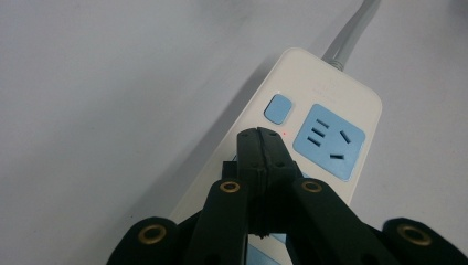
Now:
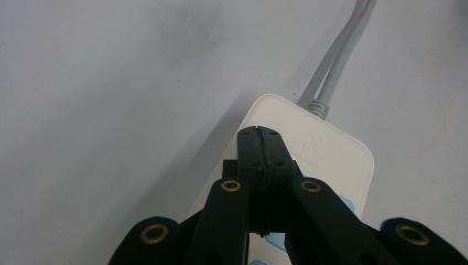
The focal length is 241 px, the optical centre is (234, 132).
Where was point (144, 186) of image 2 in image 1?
[188, 119]
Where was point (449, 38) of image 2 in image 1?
[451, 26]
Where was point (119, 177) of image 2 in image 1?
[168, 110]
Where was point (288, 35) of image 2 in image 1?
[308, 15]
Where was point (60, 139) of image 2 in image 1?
[121, 79]
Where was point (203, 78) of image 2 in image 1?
[237, 43]
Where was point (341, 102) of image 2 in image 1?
[353, 69]
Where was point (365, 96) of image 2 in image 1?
[375, 67]
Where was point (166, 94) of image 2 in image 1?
[206, 52]
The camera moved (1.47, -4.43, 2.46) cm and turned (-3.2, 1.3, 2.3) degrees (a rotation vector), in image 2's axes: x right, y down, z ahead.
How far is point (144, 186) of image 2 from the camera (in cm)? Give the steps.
In image 1: (188, 119)
Lens distortion: small
Corrected for the turn = (188, 119) rotated by (3.2, -1.3, -2.3) degrees = (181, 107)
Shift in y = 107 - 186 = -79 px
Pixels from centre = 107 - 132 = -25 px
Depth = (focal length · move down - pixels from centre · move ahead) / shift = (241 · (-4.43) - (-25) · 2.46) / (-79) = (-1067.63 - (-61.5)) / (-79) = -1006.13 / (-79) = 12.7 cm
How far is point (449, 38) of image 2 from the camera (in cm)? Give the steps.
In image 1: (451, 26)
Lens distortion: small
Corrected for the turn = (451, 26) rotated by (3.2, -1.3, -2.3) degrees = (442, 3)
Shift in y = 3 - 38 = -35 px
Pixels from centre = 3 - 132 = -129 px
Depth = (focal length · move down - pixels from centre · move ahead) / shift = (241 · (-4.43) - (-129) · 2.46) / (-35) = (-1067.63 - (-317.34)) / (-35) = -750.29 / (-35) = 21.4 cm
